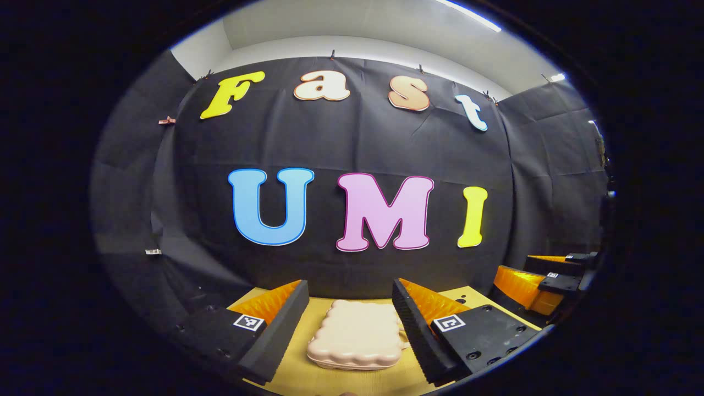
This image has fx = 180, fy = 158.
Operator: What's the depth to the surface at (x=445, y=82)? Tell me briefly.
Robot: The surface at (x=445, y=82) sits about 27.2 inches away.
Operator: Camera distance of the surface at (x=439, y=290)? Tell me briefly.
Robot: Around 24.9 inches.
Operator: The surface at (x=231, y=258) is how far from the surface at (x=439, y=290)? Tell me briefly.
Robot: My estimate is 35.4 inches.
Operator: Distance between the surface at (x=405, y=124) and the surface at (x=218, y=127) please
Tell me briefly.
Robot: I'd say 30.0 inches.
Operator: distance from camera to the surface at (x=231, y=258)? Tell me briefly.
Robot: It's 22.3 inches away.
